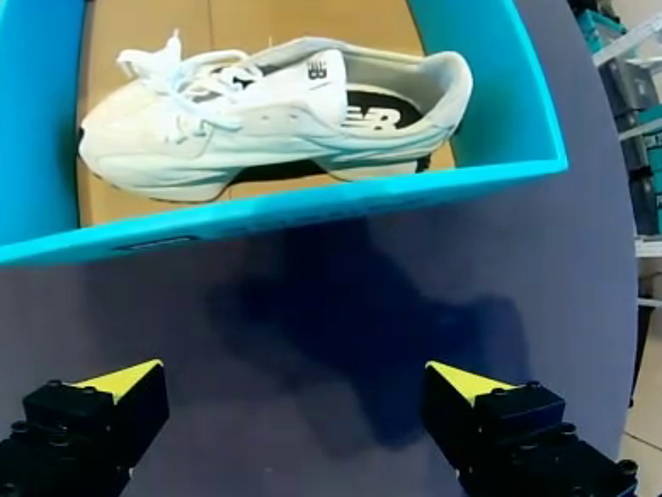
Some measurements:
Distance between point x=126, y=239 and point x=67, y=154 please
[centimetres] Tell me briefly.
Straight line: 17.8 cm.
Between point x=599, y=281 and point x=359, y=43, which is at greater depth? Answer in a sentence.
That would be point x=599, y=281.
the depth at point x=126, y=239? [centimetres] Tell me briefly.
Looks like 16.2 cm.
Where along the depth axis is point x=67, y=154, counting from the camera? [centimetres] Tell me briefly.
Roughly 25.0 cm.
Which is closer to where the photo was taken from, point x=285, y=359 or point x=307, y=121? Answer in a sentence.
Pretty sure it's point x=307, y=121.
